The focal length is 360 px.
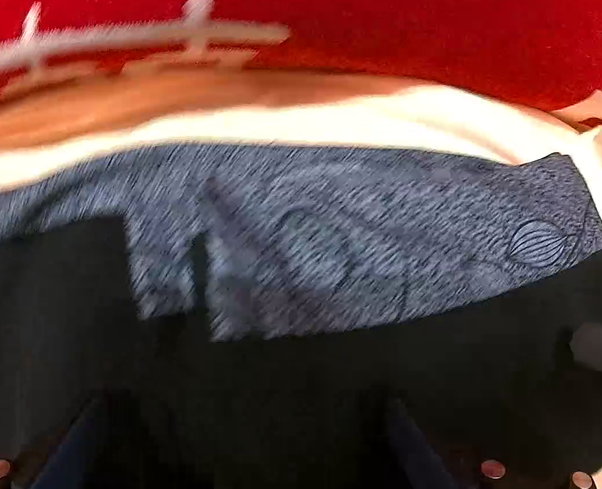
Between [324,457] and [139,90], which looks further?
[139,90]

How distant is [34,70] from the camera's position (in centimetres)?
11.1

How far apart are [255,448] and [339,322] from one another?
5.4cm

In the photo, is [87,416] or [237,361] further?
[237,361]

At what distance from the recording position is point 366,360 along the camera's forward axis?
12.4 centimetres

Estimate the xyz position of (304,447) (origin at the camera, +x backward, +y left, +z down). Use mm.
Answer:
(-105, -3, 67)

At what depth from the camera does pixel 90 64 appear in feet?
0.410

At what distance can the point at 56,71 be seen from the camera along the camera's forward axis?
0.119 metres

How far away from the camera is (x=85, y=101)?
0.138 m

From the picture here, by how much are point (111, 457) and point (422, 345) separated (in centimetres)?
12.2

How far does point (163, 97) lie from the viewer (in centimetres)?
14.6

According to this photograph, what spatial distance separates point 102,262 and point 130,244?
13 mm

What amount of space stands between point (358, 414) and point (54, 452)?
97mm

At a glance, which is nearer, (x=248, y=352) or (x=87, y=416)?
(x=87, y=416)

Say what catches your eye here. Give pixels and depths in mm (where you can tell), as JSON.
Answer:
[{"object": "cream sheet", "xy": [357, 131]}, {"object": "black pants", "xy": [300, 391], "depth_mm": 116}]

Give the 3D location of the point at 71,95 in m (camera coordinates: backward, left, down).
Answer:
(-0.137, 0.107, -0.077)

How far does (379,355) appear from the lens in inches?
4.95

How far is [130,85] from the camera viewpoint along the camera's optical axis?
0.144 m
